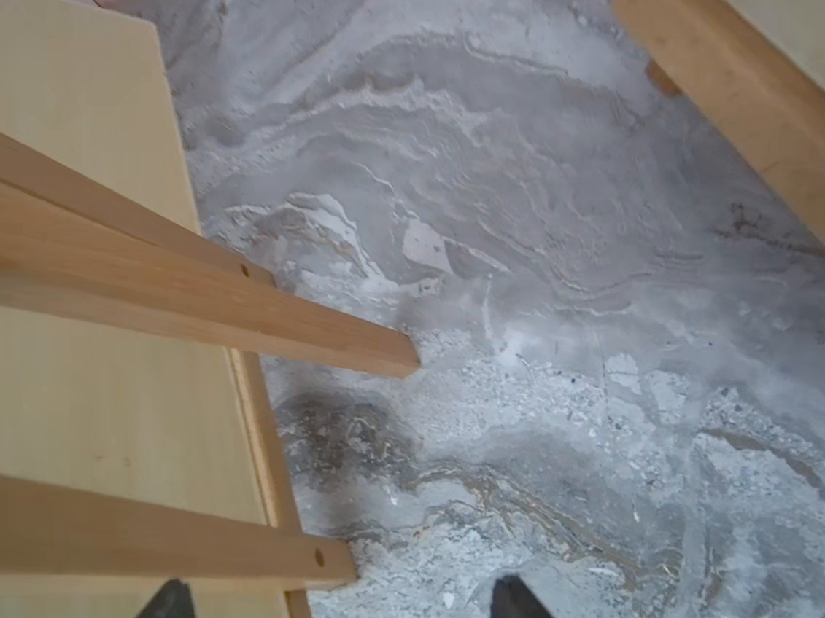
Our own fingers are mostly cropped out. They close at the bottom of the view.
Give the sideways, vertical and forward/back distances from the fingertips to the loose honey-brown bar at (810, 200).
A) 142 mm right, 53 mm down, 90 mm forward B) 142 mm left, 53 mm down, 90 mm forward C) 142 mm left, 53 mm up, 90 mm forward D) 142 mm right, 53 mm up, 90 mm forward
D) 142 mm right, 53 mm up, 90 mm forward

